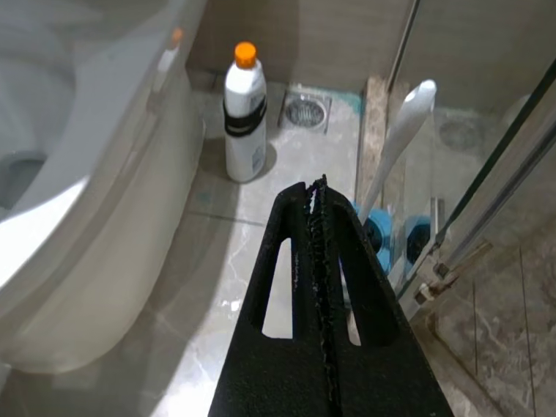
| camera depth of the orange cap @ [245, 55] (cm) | 64 |
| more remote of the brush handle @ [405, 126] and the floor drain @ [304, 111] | floor drain |
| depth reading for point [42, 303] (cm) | 40 |
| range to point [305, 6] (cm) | 85 |
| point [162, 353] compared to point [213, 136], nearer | point [162, 353] |
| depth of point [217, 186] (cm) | 83 |
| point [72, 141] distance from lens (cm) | 40 |
